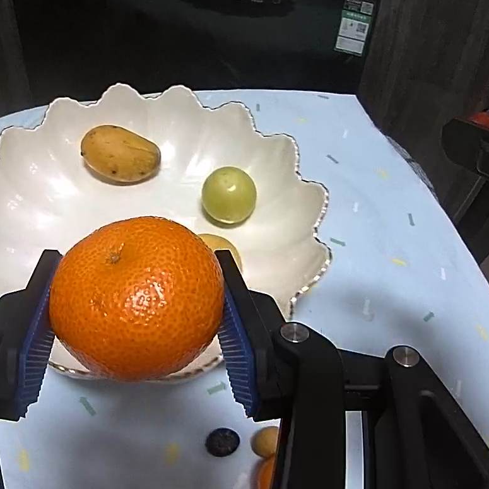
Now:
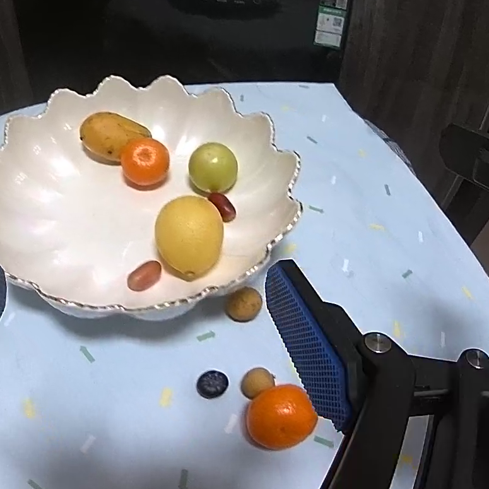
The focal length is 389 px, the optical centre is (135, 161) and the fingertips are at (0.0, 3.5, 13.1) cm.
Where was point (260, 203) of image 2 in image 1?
[280, 238]
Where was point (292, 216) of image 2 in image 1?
[320, 265]
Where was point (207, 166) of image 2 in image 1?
[224, 194]
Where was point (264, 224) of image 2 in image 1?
[284, 265]
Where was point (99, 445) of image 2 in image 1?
out of view
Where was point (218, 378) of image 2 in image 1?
[229, 437]
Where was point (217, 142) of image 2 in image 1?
[235, 167]
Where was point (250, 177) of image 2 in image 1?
[269, 205]
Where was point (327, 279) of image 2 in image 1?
[347, 322]
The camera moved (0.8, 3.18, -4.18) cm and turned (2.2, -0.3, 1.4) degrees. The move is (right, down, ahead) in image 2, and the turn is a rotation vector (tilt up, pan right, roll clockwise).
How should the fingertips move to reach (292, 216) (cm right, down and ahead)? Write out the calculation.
In image 1: (320, 265)
Lens distortion: too large to triangulate
Estimated depth ≈ 26.7 cm
Right of the camera ≈ 11.5 cm
Down from the camera ≈ 4.1 cm
From the fingertips = (right, down, depth) − fingertips = (11.5, 4.1, 26.7) − (0.0, 3.5, 13.1) = (11.5, 0.6, 13.6) cm
Between the fingers? no
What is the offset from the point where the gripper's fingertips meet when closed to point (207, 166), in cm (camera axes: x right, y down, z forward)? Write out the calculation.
In image 1: (224, 194)
Lens distortion: small
Without the rotation = (224, 194) rotated by (-2.2, 0.3, -1.4) degrees = (227, 207)
Shift in y = 207 − 166 = 41 px
Pixels from centre = 207 − 161 = 46 px
Depth = (focal length × move down − pixels from centre × move ahead) / shift = (389 × 3.18 − 46 × (-4.18)) / 41 = (1237.02 − (-192.28)) / 41 = 1429.3 / 41 = 34.9 cm
Right of the camera = (x − centre x) × depth / focal length = (207 − 135) × 34.9 / 389 = 6.5 cm
Down from the camera = (y − centre y) × depth / focal length = (166 − 161) × 34.9 / 389 = 0.4 cm
From the fingertips = (right, down, depth) − fingertips = (6.5, 0.4, 34.9) − (0.0, 3.5, 13.1) = (6.5, -3.1, 21.8) cm
Between the fingers? no
